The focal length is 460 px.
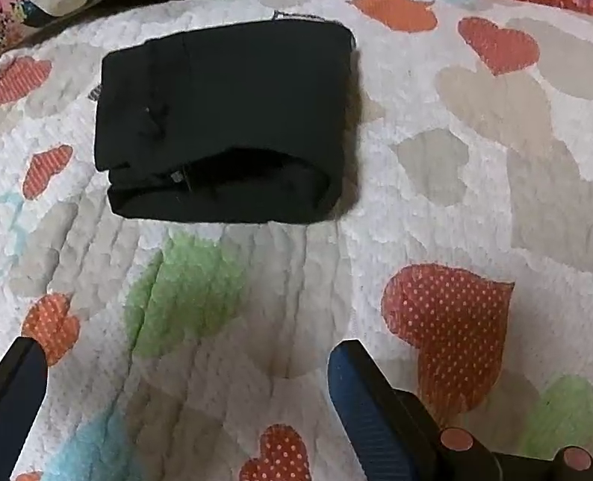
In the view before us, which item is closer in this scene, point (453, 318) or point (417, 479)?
point (417, 479)

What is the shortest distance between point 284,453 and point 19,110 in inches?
17.75

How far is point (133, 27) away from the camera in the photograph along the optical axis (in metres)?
0.499

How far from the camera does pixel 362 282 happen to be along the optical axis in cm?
28.2

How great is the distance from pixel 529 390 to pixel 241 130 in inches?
9.36

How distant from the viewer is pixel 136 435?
0.241 m

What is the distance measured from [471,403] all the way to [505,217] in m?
0.134

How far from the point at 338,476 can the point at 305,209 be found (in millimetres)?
166

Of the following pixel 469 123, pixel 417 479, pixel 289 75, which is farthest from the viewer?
pixel 469 123

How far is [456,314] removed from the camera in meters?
0.268

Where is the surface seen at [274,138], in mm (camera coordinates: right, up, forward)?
(-12, 60, 264)

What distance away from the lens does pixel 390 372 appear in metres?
0.251

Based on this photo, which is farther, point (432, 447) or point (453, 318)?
point (453, 318)

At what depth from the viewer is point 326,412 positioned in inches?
9.42

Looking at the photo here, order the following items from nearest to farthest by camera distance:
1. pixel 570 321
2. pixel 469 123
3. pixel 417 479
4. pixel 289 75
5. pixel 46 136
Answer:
1. pixel 417 479
2. pixel 570 321
3. pixel 289 75
4. pixel 469 123
5. pixel 46 136

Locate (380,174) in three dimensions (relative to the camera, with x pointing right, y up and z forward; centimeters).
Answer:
(6.2, 4.7, 32.8)

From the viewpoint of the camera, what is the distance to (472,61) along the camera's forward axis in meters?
0.399

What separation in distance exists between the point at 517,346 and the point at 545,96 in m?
0.246

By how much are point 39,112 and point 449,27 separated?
457 millimetres

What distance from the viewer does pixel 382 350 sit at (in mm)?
258

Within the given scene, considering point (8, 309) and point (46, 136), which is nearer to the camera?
point (8, 309)

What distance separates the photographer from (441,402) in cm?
24.1

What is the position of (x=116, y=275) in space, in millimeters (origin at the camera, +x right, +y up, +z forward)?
(-128, -26, 309)
